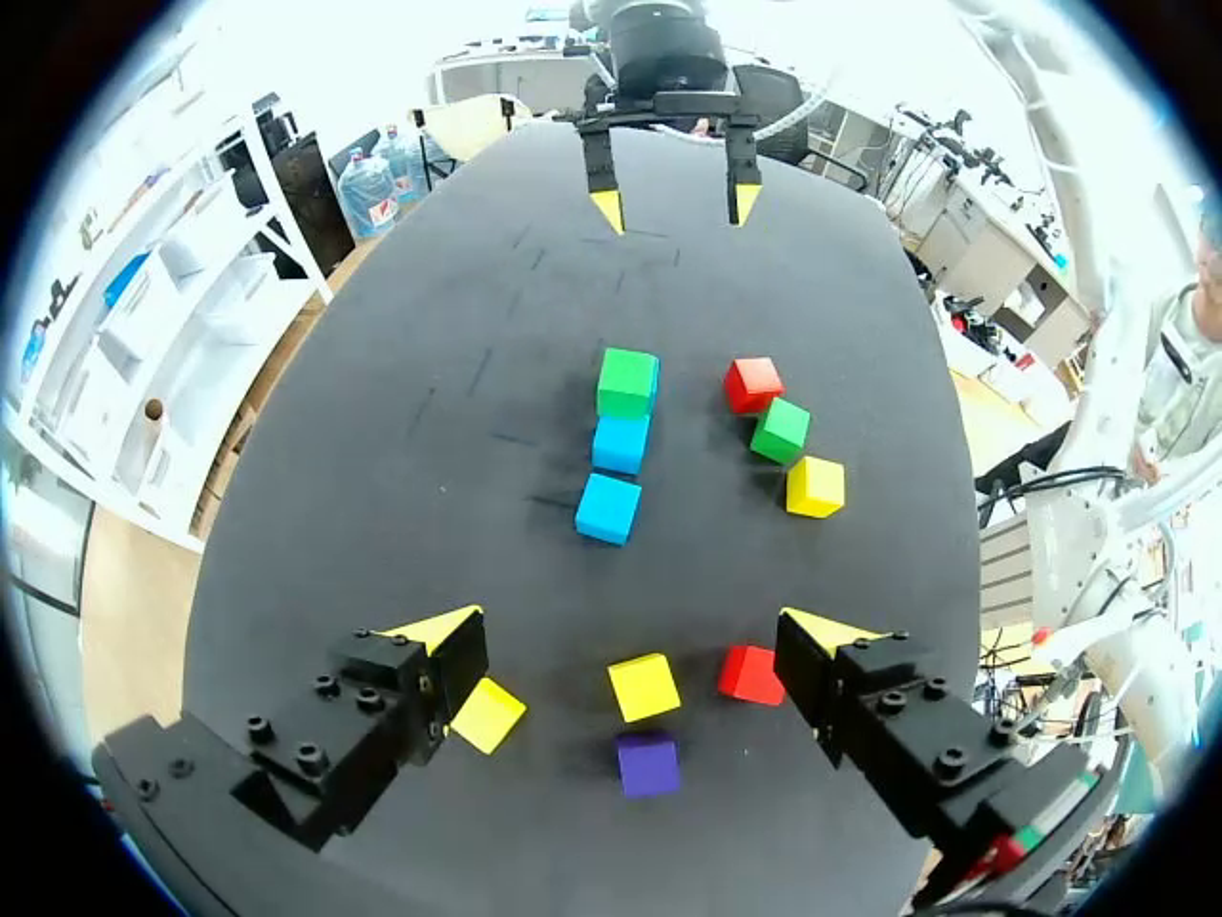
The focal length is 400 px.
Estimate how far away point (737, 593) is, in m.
0.24
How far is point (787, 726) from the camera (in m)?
0.20
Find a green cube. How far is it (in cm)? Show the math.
Pixel: (778, 440)
Endpoints: (770, 457), (794, 404)
Span in the image = √((794 - 770)² + (457 - 404)²) = 58 px
Real span ≈ 4.0 cm
Depth = focal length · real span / span in the image = 400 · 4.0 / 58 = 27.6 cm
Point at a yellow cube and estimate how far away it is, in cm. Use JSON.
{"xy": [642, 682], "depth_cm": 18.6}
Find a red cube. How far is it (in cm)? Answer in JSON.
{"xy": [749, 679], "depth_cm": 18.9}
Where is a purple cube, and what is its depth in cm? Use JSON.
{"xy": [646, 753], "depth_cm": 16.9}
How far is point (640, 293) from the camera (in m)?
0.34
